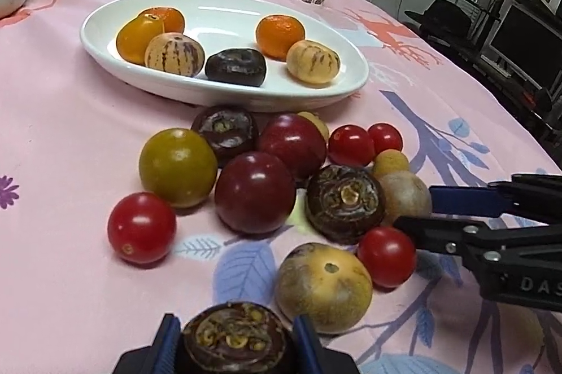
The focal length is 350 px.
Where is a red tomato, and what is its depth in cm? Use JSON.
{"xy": [142, 220], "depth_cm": 13.9}
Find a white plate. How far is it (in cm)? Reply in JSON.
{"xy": [221, 21], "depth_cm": 33.1}
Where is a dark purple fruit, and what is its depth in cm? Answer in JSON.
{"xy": [236, 363], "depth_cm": 10.0}
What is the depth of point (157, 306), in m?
0.141
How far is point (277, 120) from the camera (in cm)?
18.4
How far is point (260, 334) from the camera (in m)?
0.107
